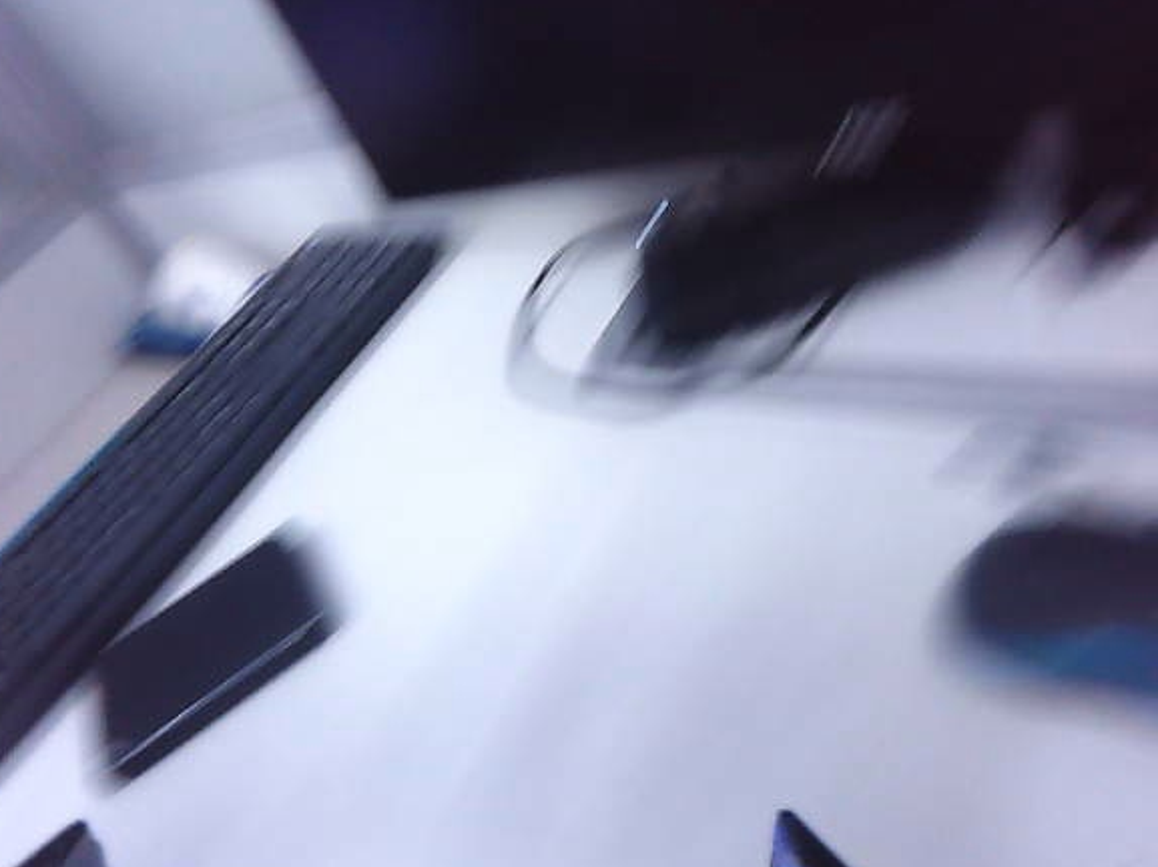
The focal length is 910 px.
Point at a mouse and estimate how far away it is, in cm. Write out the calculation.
Pixel: (1058, 593)
Edge pixels: (1056, 516), (1056, 677)
Size in the image = 677 - 516 = 161 px
Actual size ≈ 4.8 cm
Distance from the camera = focal length × actual size / size in the image = 910 × 4.8 / 161 = 27.1 cm
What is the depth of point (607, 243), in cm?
54.1
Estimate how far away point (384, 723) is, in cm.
36.8
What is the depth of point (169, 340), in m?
0.811
